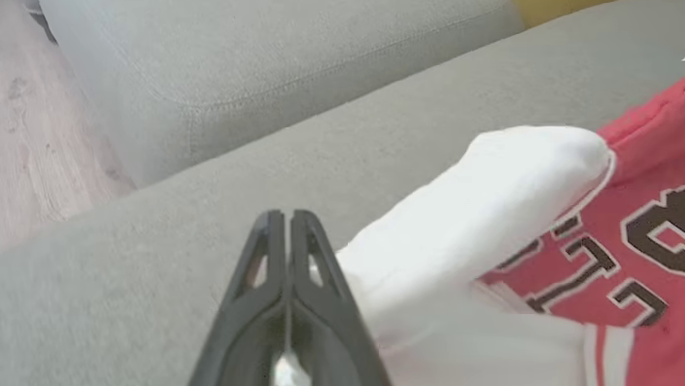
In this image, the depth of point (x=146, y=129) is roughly 52.3 cm.
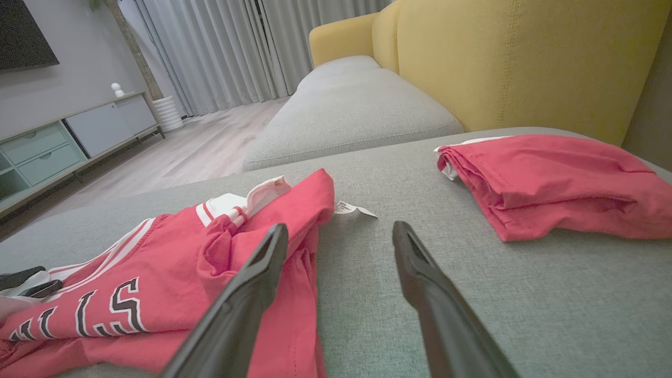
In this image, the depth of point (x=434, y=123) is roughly 57.5 cm.
